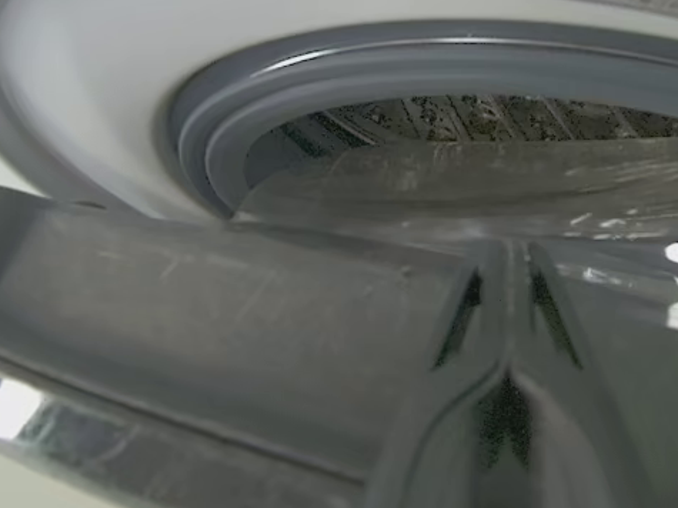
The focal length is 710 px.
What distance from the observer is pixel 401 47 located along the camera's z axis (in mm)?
196

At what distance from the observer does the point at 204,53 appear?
0.23 metres

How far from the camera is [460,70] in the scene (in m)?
0.19

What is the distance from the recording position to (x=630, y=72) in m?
0.18

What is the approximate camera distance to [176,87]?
0.833 feet
